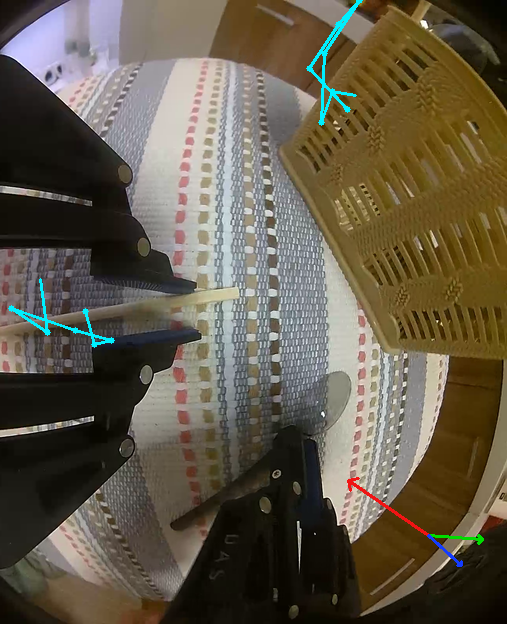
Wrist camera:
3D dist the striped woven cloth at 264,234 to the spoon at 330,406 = 12.3 cm
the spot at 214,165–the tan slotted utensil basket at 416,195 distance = 12.4 cm
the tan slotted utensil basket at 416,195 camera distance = 8.2 cm
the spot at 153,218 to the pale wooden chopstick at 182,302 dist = 5.4 cm
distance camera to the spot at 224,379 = 13.2 cm
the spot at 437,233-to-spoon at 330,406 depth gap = 6.8 cm
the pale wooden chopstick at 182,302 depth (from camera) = 12.8 cm
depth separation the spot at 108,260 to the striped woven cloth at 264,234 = 7.4 cm
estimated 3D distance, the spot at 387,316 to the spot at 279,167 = 13.1 cm
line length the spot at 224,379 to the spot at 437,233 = 13.7 cm
